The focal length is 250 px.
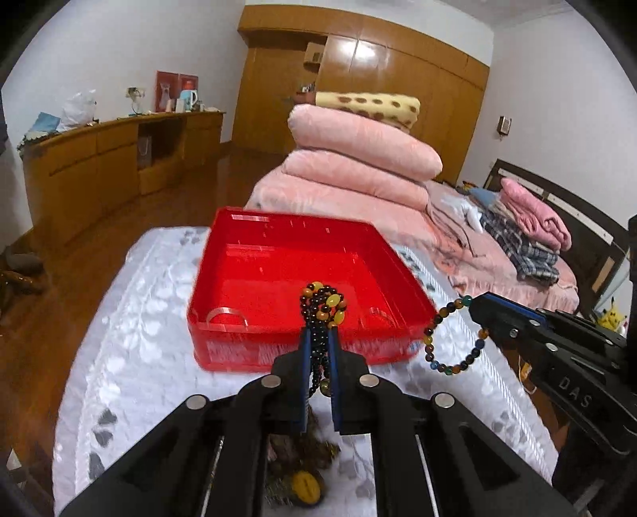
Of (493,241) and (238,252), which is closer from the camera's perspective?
(238,252)

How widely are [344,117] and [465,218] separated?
73.4 centimetres

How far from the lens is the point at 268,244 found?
15.22 inches

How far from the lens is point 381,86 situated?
2.429 m

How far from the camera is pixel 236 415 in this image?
61 mm

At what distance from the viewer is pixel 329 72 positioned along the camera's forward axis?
2.381 m

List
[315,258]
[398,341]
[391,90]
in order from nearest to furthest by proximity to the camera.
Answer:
[398,341]
[315,258]
[391,90]

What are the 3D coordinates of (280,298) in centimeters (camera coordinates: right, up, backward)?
(-4.8, -3.5, -30.9)

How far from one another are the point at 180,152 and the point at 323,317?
230.2 cm

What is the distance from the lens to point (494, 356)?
0.289 meters

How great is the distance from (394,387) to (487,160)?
3.296 m

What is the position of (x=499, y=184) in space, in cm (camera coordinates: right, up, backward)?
(193.8, 92.3, -197.2)

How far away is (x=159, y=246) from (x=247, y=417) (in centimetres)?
36.5

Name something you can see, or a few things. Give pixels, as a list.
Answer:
- red box [302, 278]

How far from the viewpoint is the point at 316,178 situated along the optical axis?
920 mm

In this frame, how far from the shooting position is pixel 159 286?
267 millimetres

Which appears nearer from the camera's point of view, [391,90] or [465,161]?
[391,90]

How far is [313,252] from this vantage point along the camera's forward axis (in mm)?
412
